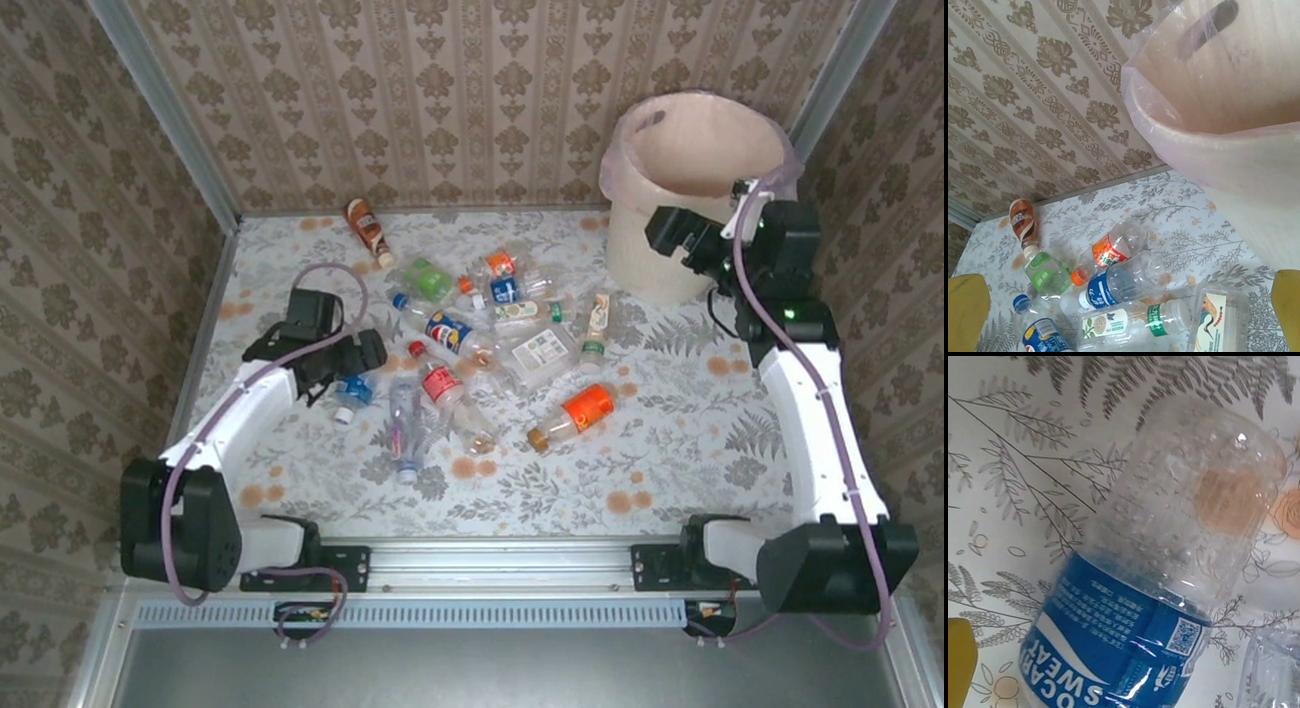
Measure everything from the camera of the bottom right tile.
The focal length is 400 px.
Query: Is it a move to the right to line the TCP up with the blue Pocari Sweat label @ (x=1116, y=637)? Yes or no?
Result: No.
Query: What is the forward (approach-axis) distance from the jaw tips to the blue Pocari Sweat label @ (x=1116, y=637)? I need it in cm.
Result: Approximately 2.5 cm.
